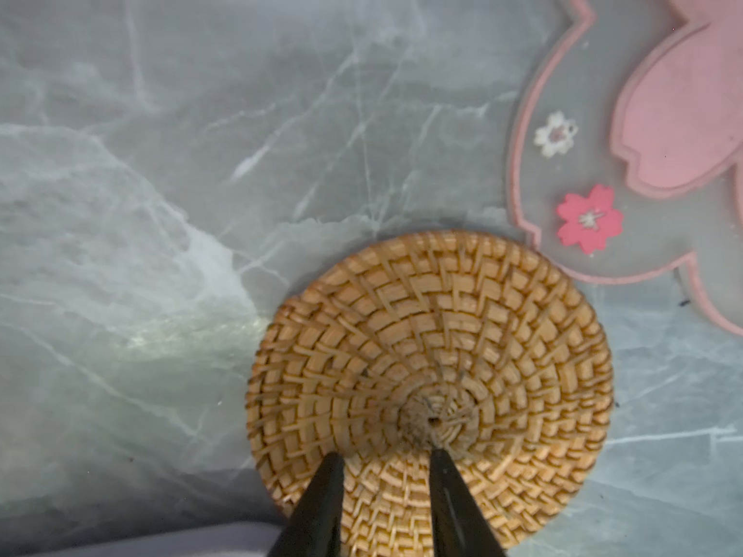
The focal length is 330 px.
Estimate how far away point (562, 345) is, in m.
0.091
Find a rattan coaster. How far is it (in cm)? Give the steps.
Pixel: (440, 343)
Endpoints: (251, 451), (607, 347)
Apparent span = sqrt((607 - 251)^2 + (451 - 347)^2) = 371 px
Actual span: about 10.6 cm
Depth = focal length * actual span / apparent span = 330 * 10.6 / 371 = 9.4 cm
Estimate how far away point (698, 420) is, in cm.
11.2
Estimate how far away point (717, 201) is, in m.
0.093
